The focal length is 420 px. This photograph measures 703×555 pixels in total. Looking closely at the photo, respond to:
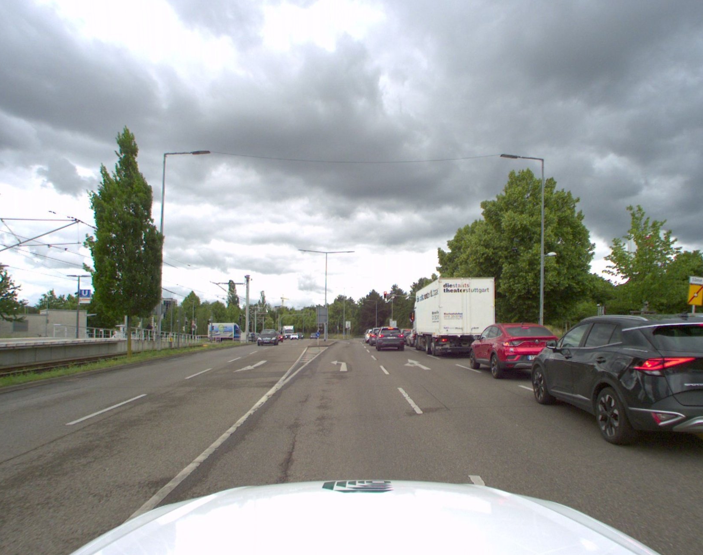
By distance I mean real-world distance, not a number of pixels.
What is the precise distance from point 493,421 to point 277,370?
31.8 ft

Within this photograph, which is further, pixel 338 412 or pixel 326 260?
pixel 326 260

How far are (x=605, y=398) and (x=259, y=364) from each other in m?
14.1

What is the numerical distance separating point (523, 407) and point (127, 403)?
7.76 metres

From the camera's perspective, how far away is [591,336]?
6.07 metres

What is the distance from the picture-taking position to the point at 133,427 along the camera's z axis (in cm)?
624

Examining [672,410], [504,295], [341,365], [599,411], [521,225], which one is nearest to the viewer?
[672,410]

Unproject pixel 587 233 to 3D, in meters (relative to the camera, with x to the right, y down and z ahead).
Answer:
(16.60, -2.95, 29.80)

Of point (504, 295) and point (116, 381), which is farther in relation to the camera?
point (504, 295)

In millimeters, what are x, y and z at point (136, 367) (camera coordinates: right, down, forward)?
(-8447, 3524, 16221)

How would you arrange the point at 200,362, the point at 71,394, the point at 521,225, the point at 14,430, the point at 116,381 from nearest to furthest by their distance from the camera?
the point at 14,430
the point at 71,394
the point at 116,381
the point at 200,362
the point at 521,225

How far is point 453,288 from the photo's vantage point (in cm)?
1922

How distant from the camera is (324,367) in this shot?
15.4m

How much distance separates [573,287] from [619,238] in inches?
385

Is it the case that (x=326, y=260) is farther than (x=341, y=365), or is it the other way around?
(x=326, y=260)

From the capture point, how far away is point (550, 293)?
27.8 meters

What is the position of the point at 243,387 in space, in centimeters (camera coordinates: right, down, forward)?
(-271, 274, 1028)

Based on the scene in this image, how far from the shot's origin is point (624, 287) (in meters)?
17.9

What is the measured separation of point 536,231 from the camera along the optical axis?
27614 millimetres

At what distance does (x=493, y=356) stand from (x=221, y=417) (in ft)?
26.3

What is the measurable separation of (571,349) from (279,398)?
568 centimetres

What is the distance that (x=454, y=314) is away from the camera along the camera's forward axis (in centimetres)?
1904

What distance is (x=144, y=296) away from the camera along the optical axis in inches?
780
